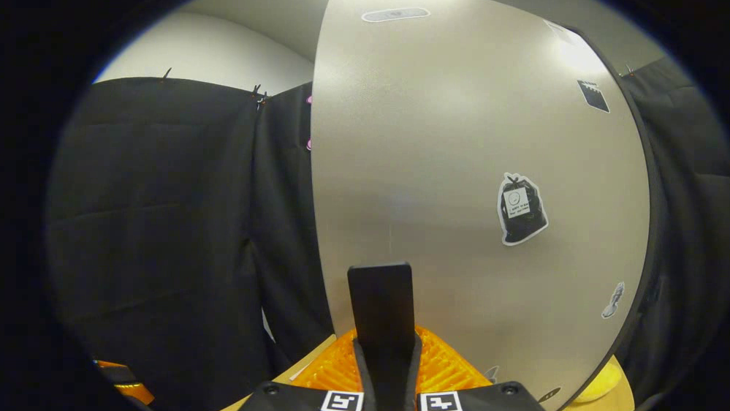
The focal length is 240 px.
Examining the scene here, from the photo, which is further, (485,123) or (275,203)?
(275,203)

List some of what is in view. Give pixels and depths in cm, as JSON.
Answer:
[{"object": "door", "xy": [463, 144], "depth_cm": 15.1}, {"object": "handle", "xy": [381, 305], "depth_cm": 11.0}]

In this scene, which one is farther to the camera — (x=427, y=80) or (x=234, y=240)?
(x=234, y=240)

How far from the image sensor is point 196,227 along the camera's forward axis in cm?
82.1

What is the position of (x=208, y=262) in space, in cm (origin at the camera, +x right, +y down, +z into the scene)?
(-69.8, 25.2, 83.2)

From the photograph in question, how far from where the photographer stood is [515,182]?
142 mm

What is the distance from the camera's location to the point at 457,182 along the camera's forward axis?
5.97 inches

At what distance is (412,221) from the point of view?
15.5 cm

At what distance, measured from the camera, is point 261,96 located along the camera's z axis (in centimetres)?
122.2

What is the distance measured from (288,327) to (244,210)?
2.279ft

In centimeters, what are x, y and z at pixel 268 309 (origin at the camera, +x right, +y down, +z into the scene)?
(-50.7, 57.5, 100.3)

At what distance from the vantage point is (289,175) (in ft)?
3.42

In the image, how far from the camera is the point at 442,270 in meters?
0.15

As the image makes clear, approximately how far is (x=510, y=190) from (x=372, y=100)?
129 millimetres

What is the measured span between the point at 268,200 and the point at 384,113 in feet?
3.28

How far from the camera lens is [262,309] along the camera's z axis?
3.307ft

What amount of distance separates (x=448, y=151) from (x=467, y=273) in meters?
0.10

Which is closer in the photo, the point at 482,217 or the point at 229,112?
the point at 482,217
